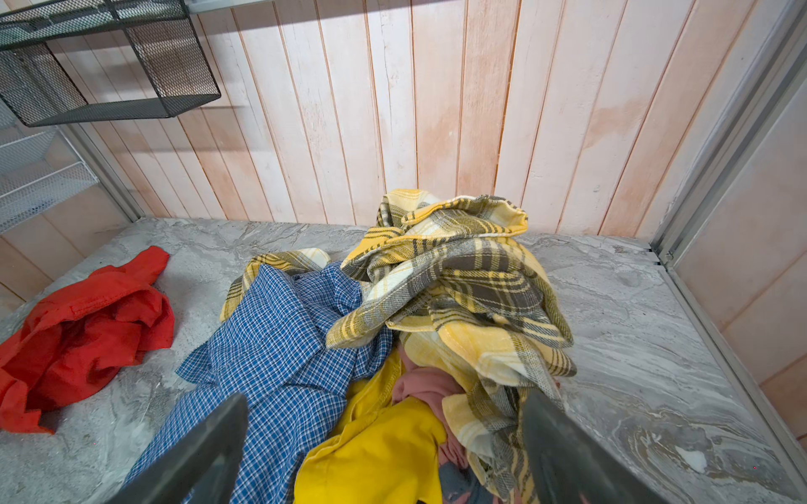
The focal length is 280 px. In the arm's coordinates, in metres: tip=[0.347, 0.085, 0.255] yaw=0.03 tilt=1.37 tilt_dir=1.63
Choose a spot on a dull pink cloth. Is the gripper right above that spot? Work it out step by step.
Dull pink cloth: pixel (427, 384)
Going straight down, the gripper lands: below the picture
Gap right in the picture ≈ 0.020 m
Gap up in the picture ≈ 0.077 m
Picture right, in the arm's axes = (cos(yaw), sin(yaw)) = (cos(0.03), sin(0.03)) = (1.000, 0.030)
Picture up, in the arm's axes = (-sin(yaw), cos(yaw)) = (-0.030, 1.000)
Move = gap right × picture right + gap up × picture up = 0.020 × (1.000, 0.030) + 0.077 × (-0.030, 1.000) = (0.018, 0.078) m
Target = tip + move = (0.347, 0.085) + (0.018, 0.078) = (0.365, 0.163) m
Length of the move = √(0.018² + 0.078²) = 0.080 m
Lined up (within 0.02 m)? 0.080 ≥ 0.02, so no
